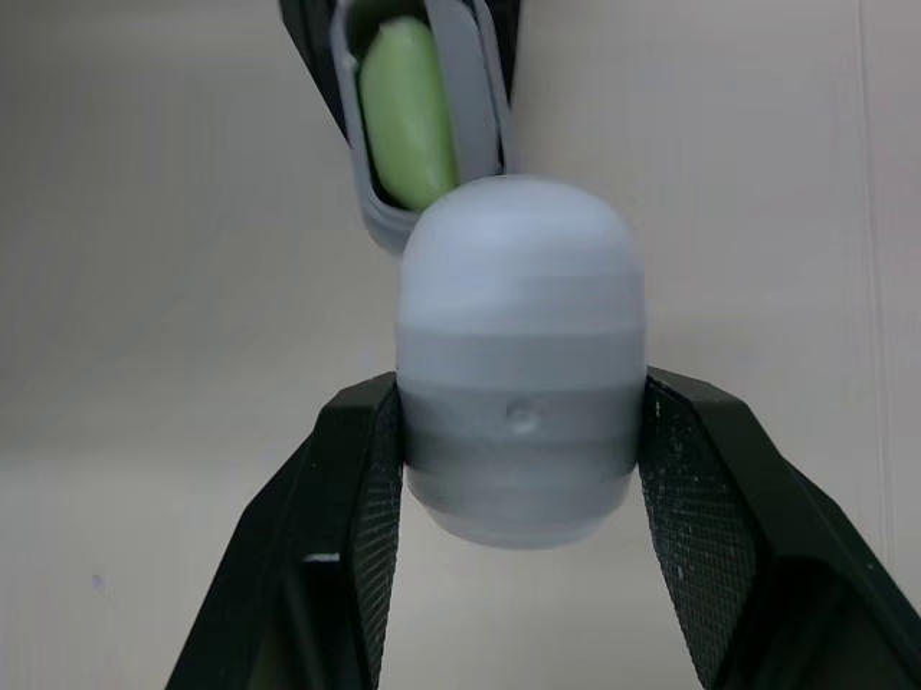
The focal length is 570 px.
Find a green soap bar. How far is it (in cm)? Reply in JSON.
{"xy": [405, 101], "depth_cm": 12.6}
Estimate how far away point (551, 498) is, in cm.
8.6
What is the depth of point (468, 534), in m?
0.092
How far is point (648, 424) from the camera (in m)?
0.089
